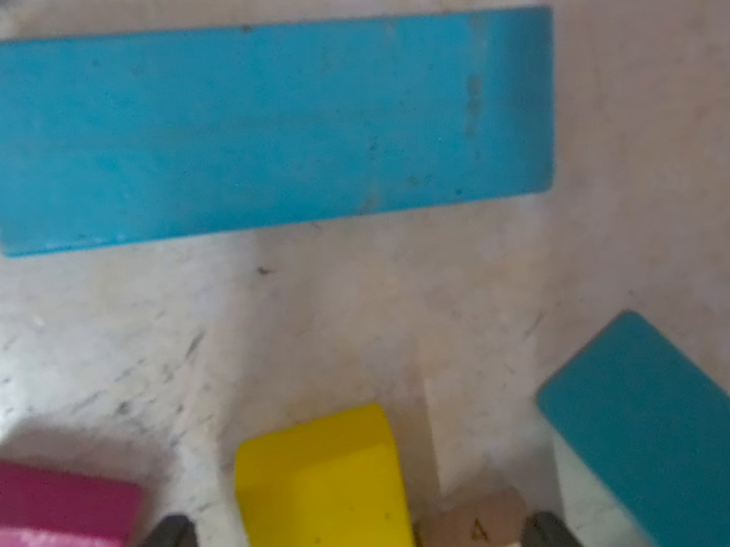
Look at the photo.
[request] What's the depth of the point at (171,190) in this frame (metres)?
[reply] Looks like 0.081 metres.
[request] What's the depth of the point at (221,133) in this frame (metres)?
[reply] Looks like 0.081 metres.
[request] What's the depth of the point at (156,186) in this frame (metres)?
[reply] Looks like 0.081 metres.
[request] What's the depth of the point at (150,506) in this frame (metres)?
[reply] Looks like 0.110 metres.
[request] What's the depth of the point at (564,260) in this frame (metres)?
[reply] Looks like 0.115 metres.
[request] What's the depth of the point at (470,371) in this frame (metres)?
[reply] Looks like 0.117 metres.
